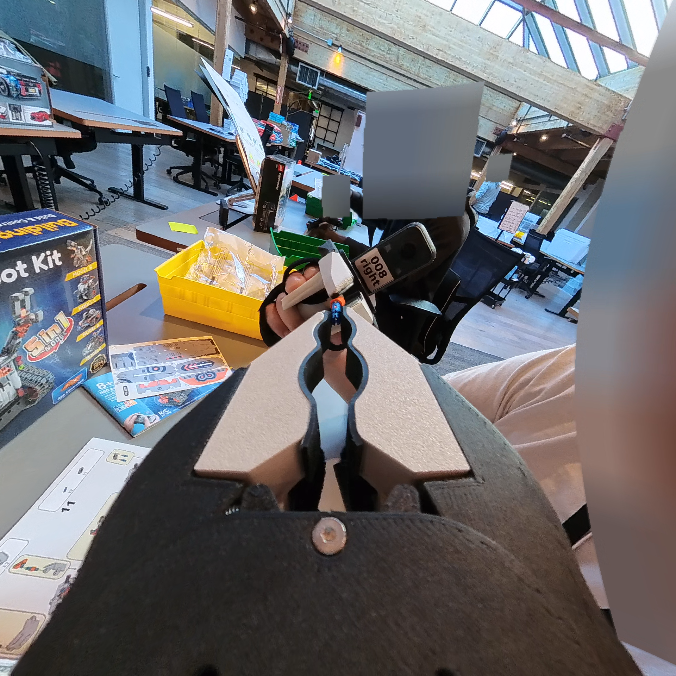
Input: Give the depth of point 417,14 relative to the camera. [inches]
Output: 176.5 inches
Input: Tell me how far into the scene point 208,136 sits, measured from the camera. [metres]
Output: 3.834 metres
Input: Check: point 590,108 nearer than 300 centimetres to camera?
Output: nope
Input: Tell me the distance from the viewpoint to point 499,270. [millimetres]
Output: 1252 millimetres
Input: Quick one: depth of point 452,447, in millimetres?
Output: 69 millimetres
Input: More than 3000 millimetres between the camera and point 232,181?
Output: yep
